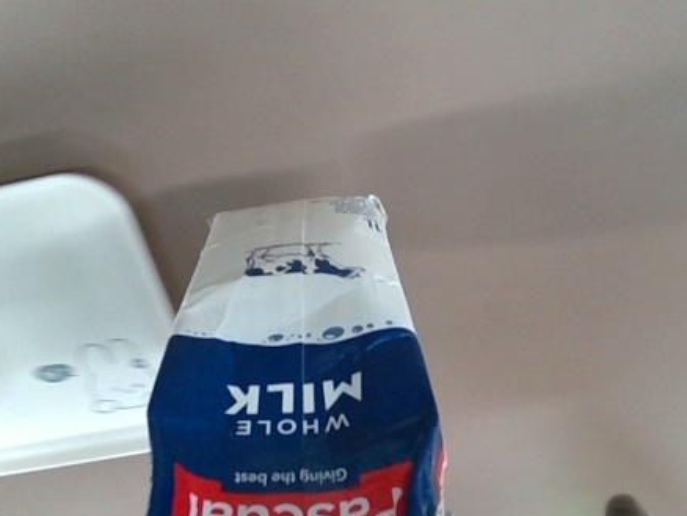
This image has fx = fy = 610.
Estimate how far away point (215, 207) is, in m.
0.371
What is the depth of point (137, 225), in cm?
37.5
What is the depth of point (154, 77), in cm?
32.7
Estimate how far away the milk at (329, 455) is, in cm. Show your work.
Actual size: about 6.5 cm
Opposite edges: (152, 455), (444, 455)
Size in pixels = 444 - 152 = 292 px
Distance = focal length * actual size / size in pixels = 610 * 6.5 / 292 = 13.6 cm
